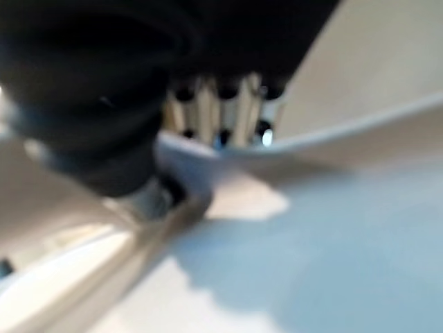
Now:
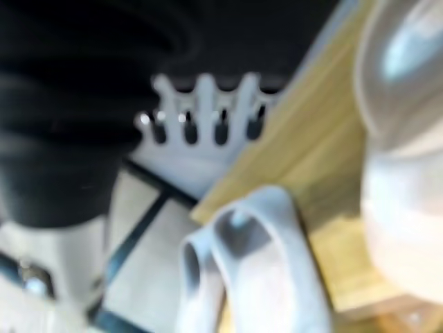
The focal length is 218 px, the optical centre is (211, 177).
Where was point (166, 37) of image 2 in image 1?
on the gripper
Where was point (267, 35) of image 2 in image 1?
on the gripper
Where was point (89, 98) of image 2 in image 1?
on the gripper
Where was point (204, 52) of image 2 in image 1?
on the gripper
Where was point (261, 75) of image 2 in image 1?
on the gripper
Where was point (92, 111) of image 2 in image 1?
on the gripper
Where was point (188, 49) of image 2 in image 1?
on the gripper
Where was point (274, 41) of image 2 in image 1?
on the gripper
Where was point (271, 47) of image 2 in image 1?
on the gripper
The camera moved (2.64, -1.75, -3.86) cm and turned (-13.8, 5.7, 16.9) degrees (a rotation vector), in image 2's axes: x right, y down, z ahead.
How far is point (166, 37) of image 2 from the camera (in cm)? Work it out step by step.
Match in image 1: it moves with the camera, so can't triangulate
Depth ≈ 5.6 cm
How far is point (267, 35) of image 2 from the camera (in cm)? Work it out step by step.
Match in image 1: it moves with the camera, so can't triangulate
Depth ≈ 6.0 cm
